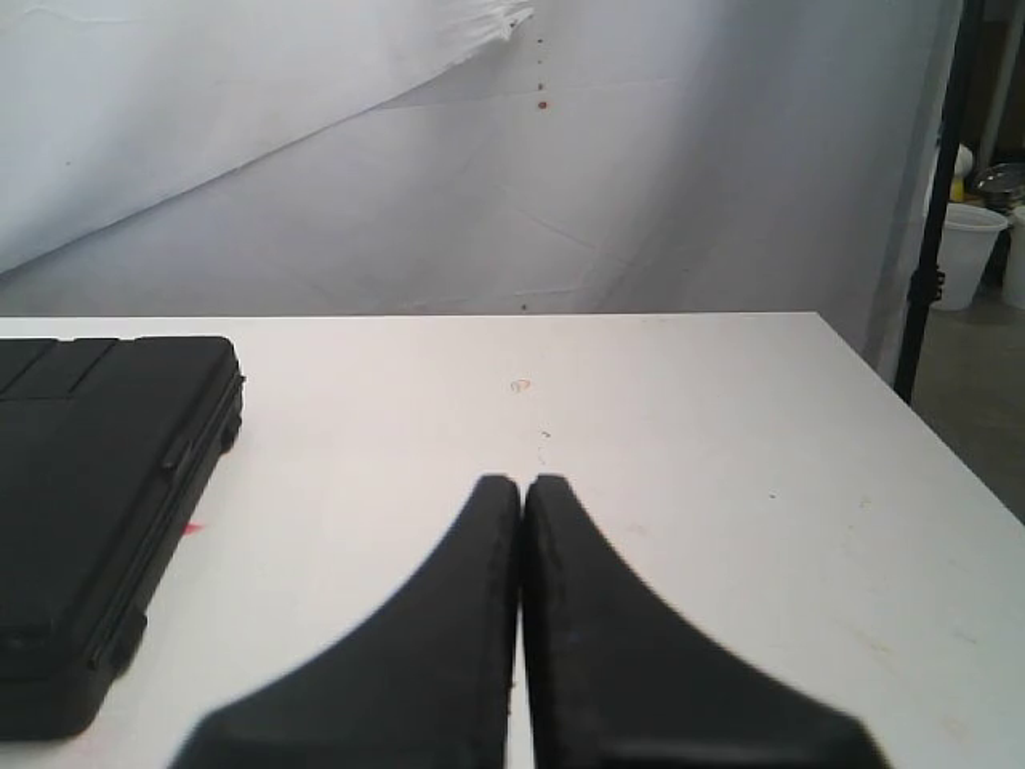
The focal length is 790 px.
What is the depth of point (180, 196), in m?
0.920
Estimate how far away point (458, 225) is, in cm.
96.6
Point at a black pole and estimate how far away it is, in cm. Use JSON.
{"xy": [926, 281], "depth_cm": 96.3}
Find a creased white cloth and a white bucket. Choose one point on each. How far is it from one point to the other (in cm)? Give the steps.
Creased white cloth: pixel (133, 100), depth ≈ 86.4 cm
White bucket: pixel (972, 228), depth ≈ 257.9 cm
Difference across the image ≈ 190.7 cm
Depth difference = 257.9 - 86.4 = 171.5 cm
Straight-line distance = sqrt(difference across the image^2 + depth difference^2) = sqrt(190.7^2 + 171.5^2) = 256.5 cm
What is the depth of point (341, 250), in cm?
96.8
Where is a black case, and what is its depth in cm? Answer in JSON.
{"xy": [116, 428], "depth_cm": 42.5}
